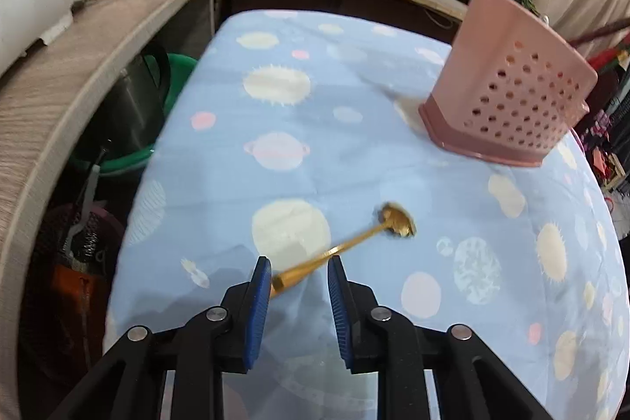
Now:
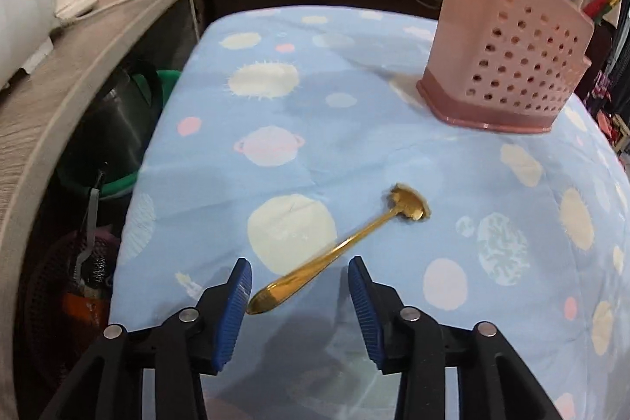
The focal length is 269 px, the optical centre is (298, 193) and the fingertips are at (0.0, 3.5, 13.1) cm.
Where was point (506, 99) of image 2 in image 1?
[501, 133]
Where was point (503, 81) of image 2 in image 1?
[501, 117]
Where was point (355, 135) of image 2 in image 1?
[357, 150]
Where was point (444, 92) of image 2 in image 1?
[444, 119]
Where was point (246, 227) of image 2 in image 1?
[250, 225]
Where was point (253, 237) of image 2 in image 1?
[256, 234]
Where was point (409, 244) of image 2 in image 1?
[393, 256]
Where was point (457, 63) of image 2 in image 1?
[459, 96]
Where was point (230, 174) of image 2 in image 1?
[239, 173]
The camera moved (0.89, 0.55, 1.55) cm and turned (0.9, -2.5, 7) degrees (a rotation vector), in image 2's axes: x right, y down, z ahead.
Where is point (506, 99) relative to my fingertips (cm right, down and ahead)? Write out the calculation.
In image 1: (501, 133)
Lens distortion: too large to triangulate
Depth by eye ≈ 16.7 cm
Right of the camera ≈ 17.6 cm
Down from the camera ≈ -8.0 cm
From the fingertips = (right, down, depth) - fingertips = (17.6, -8.0, 16.7) - (0.0, 3.5, 13.1) = (17.6, -11.5, 3.6) cm
Between the fingers? no
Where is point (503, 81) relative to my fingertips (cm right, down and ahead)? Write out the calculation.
In image 1: (501, 117)
Lens distortion: too large to triangulate
Depth by eye ≈ 15.2 cm
Right of the camera ≈ 16.2 cm
Down from the camera ≈ -8.8 cm
From the fingertips = (right, down, depth) - fingertips = (16.2, -8.8, 15.2) - (0.0, 3.5, 13.1) = (16.2, -12.3, 2.1) cm
Between the fingers? no
